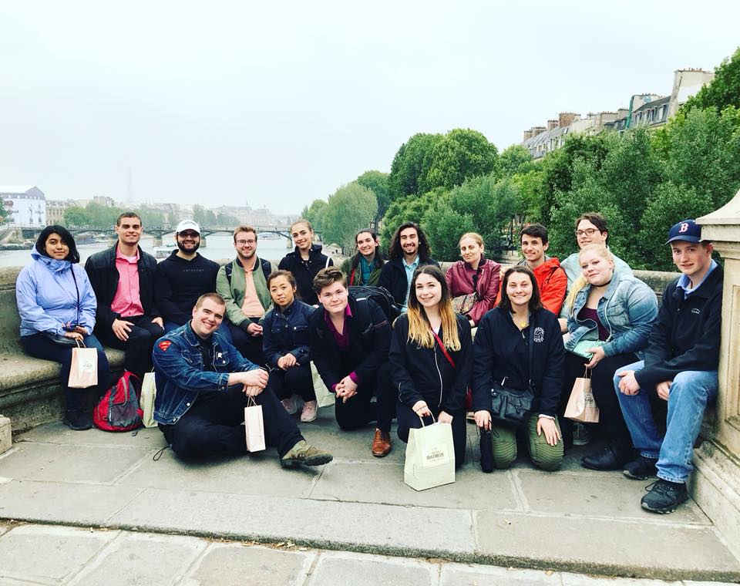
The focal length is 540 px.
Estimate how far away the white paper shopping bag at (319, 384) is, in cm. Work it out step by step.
Edges: (313, 361), (322, 407)
Real span ≈ 37.9 cm
Span in the image = √((322 − 313)² + (407 − 361)²) = 47 px
Distance from the camera = focal length × real span ÷ span in the image = 540 × 37.9 ÷ 47 = 435.4 cm
